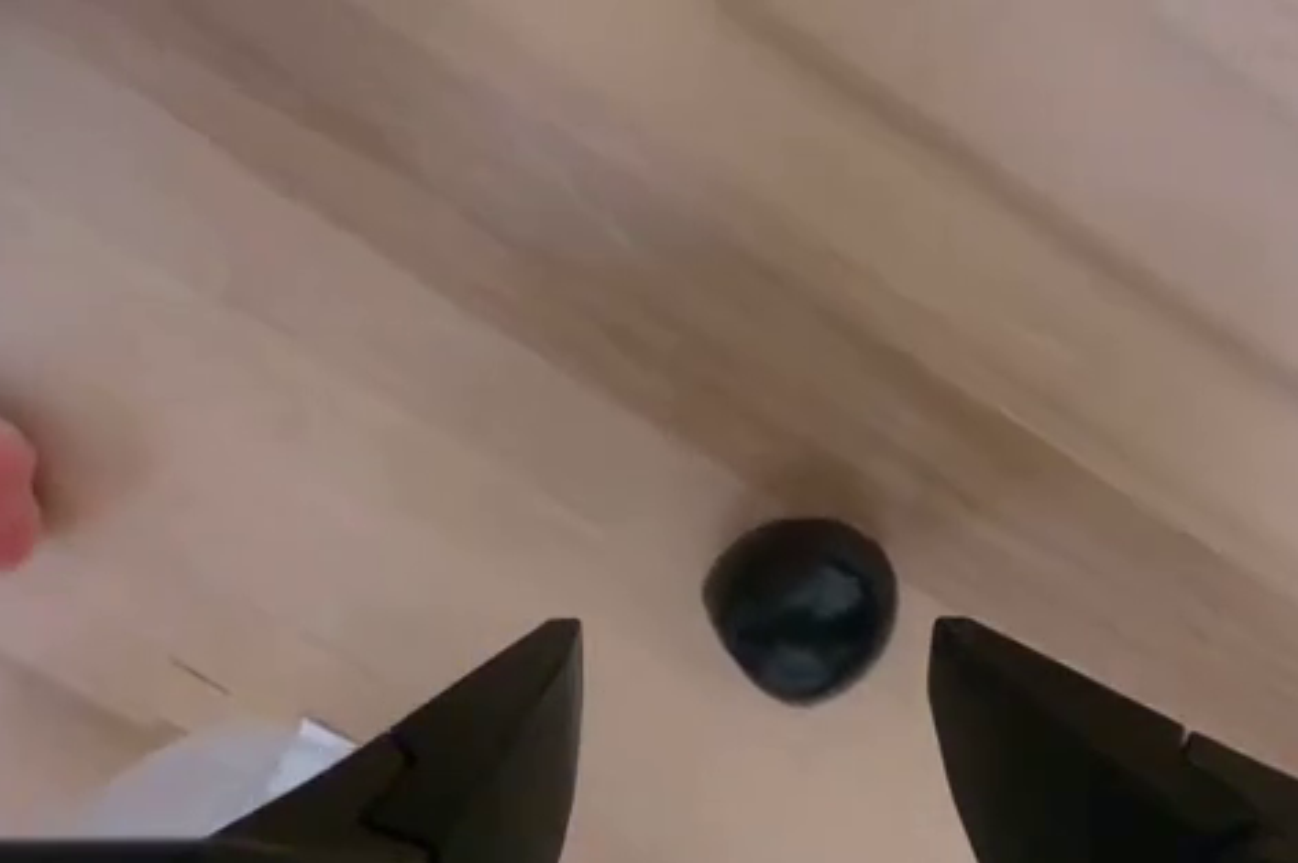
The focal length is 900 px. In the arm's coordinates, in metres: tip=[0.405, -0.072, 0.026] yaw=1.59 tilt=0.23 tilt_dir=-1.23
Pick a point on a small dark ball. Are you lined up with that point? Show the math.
Small dark ball: pixel (798, 586)
Spot straight below the gripper: (788, 611)
Offset right in the image ≈ 0.001 m
Offset up in the image ≈ 0.003 m
Image right, in the arm's axes = (cos(yaw), sin(yaw)) = (cos(1.59), sin(1.59)) = (-0.019, 1.000)
Image up, in the arm's axes = (-sin(yaw), cos(yaw)) = (-1.000, -0.019)
Move = offset right × image right + offset up × image up = 0.001 × (-0.019, 1.000) + 0.003 × (-1.000, -0.019) = (-0.003, 0.001) m
Goal = tip + move = (0.405, -0.072) + (-0.003, 0.001) = (0.402, -0.071) m
Distance to move = √((-0.003)² + 0.001²) = 0.003 m
Lined up (within 0.02 m)? 0.003 < 0.02, so yes
